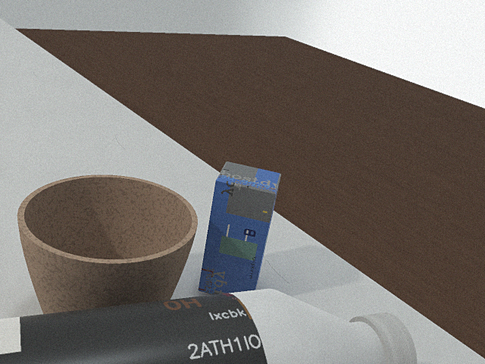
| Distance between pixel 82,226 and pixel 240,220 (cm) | 7.5 |
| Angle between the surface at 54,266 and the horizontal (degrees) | 84 |
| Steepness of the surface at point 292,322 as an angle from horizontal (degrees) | 11 |
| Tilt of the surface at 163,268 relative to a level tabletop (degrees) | 83 |
